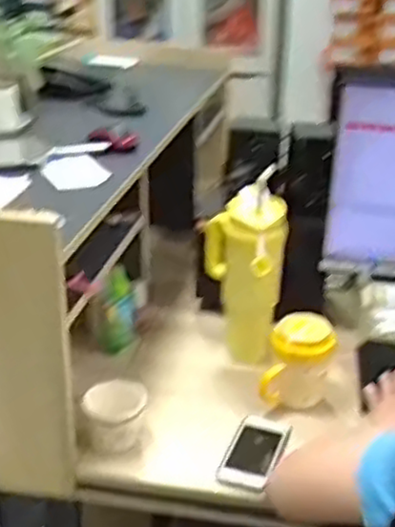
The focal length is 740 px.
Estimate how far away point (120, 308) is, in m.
1.175
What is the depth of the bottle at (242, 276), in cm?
114.4
